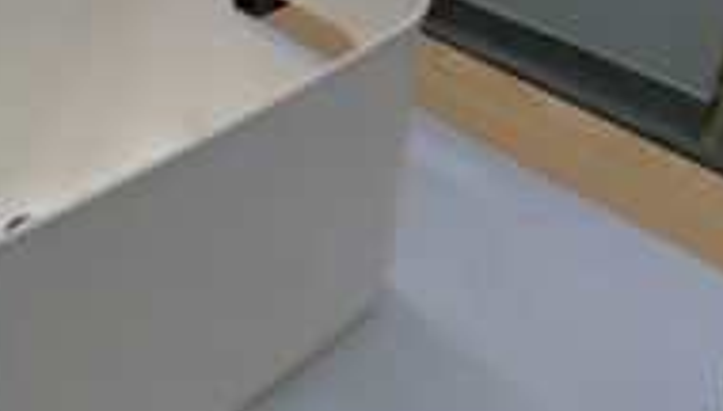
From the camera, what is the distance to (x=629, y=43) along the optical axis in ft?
5.013

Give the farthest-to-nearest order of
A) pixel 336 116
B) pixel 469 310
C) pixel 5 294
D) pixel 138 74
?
pixel 138 74
pixel 469 310
pixel 336 116
pixel 5 294

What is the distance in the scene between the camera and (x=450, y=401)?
0.336 m

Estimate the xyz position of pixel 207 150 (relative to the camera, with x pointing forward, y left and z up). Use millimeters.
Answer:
(222, 42, 15)

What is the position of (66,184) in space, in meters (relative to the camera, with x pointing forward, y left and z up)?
(0.405, 0.149, 0.011)

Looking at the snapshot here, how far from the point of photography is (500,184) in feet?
1.443

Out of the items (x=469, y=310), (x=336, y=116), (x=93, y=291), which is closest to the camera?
(x=93, y=291)

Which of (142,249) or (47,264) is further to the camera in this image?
(142,249)

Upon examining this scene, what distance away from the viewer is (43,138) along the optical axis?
388 mm

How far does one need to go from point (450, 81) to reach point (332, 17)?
22.2cm

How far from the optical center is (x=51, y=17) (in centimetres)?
36.3

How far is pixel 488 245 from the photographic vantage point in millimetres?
405

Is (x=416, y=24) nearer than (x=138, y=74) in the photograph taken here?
Yes

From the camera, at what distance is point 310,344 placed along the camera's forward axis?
0.335m

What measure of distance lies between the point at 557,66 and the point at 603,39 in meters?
0.109

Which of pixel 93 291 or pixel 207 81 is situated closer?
pixel 93 291

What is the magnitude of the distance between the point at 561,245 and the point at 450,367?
0.312 ft

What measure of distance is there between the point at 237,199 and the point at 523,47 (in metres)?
1.498

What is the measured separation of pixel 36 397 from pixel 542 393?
201 mm

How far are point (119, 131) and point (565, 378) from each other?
244 millimetres

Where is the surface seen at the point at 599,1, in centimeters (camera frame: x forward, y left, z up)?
(152.2, -42.3, 36.6)

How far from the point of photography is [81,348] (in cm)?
22.8

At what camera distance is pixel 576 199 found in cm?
43.1
